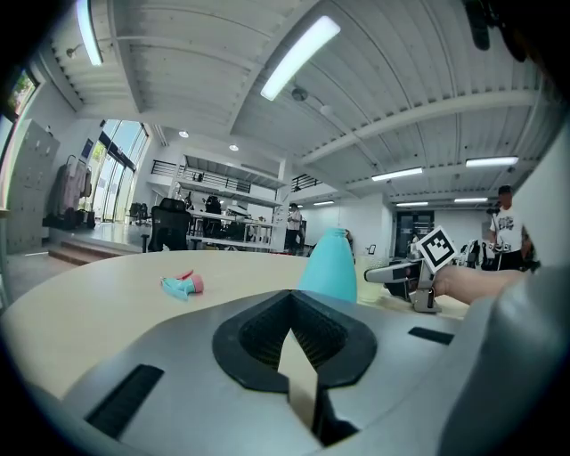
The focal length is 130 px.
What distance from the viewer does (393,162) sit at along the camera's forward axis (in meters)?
2.651

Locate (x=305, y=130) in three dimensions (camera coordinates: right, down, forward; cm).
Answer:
(38.1, -193.4, 235.7)

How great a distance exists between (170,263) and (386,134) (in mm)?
3335

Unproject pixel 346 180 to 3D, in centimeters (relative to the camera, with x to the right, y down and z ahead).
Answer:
(201.4, -157.0, 423.8)

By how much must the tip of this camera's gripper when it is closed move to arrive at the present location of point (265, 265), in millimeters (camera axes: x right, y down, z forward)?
(-90, 100, 392)

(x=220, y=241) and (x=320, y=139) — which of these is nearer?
(x=220, y=241)

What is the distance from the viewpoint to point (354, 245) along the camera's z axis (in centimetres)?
511.1

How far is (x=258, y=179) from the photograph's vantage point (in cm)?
257.8

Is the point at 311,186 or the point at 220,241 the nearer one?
the point at 220,241

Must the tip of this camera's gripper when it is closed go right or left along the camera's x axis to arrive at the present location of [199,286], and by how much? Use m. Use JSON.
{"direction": "left", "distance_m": 0.167}

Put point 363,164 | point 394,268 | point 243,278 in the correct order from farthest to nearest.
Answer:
point 363,164, point 243,278, point 394,268

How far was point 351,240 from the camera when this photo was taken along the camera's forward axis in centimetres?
519.8

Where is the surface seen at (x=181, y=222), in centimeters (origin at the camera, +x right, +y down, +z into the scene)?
(-139.3, -5.2, 150.1)

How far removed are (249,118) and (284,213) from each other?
2.040 meters

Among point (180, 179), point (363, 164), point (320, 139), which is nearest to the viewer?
point (180, 179)

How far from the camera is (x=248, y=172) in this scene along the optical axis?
2.275 meters

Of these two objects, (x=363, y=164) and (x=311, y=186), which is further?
(x=311, y=186)

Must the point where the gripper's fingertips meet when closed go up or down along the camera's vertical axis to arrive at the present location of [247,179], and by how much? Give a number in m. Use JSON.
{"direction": "up", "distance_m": 1.021}

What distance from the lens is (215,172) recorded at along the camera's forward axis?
233.5 centimetres

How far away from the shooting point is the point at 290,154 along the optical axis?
3.160 metres

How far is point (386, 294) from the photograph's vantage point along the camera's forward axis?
0.278 m

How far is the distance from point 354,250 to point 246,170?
492.9 cm

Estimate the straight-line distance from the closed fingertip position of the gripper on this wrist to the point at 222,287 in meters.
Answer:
0.222

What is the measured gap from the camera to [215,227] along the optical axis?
103.92 inches

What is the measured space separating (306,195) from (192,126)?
14.811ft

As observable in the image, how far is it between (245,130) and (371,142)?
8.822 feet

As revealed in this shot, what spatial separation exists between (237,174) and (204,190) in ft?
2.242
